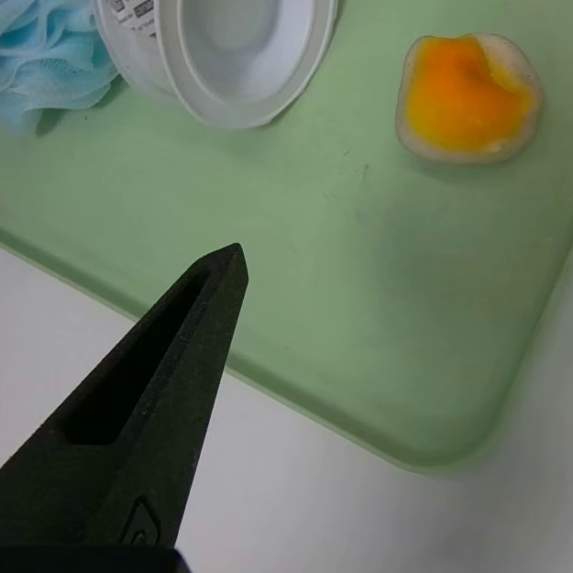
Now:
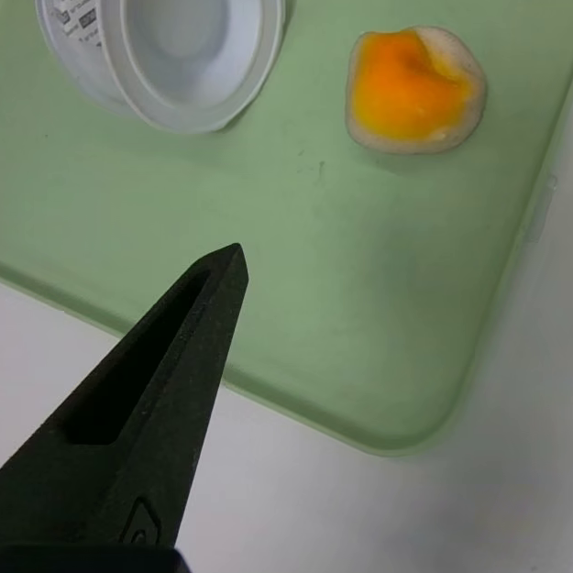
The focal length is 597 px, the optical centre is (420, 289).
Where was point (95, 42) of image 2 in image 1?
[149, 32]
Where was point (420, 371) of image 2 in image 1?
[458, 388]
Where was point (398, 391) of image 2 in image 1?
[434, 406]
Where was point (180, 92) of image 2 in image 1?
[227, 85]
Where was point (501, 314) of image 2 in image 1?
[545, 335]
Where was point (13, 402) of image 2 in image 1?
[38, 387]
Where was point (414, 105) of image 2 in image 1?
[472, 116]
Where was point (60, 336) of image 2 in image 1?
[89, 324]
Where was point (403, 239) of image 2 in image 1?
[448, 251]
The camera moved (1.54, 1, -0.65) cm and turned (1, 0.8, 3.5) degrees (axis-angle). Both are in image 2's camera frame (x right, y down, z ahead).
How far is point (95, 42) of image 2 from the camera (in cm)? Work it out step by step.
In image 1: (149, 32)
Lens distortion: small
Without the rotation = (149, 32) rotated by (-1, -0.8, -3.5) degrees = (126, 60)
Shift in x = 126 − 95 = 31 px
Pixels from centre = 126 − 420 = -294 px
Depth = (focal length × move right − pixels from centre × move ahead) ÷ shift = (597 × 1.54 − (-294) × (-0.65)) ÷ 31 = (919.38 − 191.1) ÷ 31 = 728.28 ÷ 31 = 23.5 cm
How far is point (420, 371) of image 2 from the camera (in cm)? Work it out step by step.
In image 1: (458, 388)
Lens distortion: small
Without the rotation = (458, 388) rotated by (-1, -0.8, -3.5) degrees = (456, 396)
Shift in x = 456 − 420 = 36 px
Pixels from centre = 456 − 420 = 36 px
Depth = (focal length × move right − pixels from centre × move ahead) ÷ shift = (597 × 1.54 − 36 × (-0.65)) ÷ 36 = (919.38 − (-23.4)) ÷ 36 = 942.78 ÷ 36 = 26.2 cm
